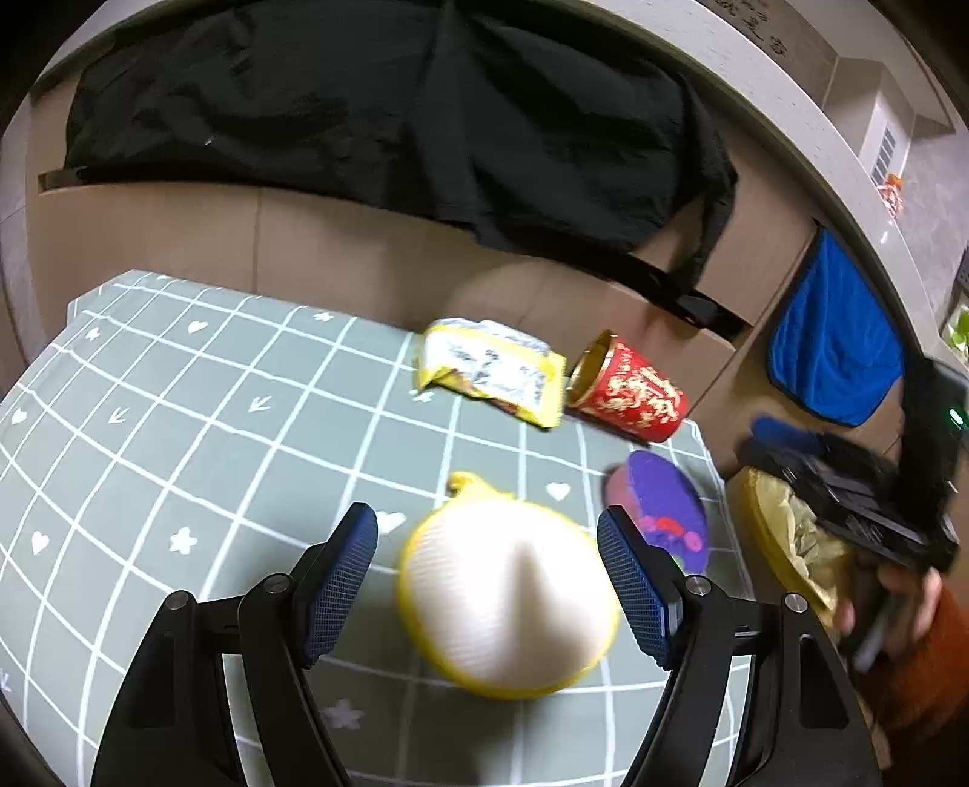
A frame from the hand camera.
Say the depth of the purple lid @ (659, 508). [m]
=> 0.20m
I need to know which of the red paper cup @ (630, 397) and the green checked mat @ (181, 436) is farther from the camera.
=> the red paper cup
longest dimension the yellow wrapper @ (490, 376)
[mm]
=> 109mm
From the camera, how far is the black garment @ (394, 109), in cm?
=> 17cm
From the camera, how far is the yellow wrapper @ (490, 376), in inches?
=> 10in
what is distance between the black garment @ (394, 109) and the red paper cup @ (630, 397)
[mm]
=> 252mm
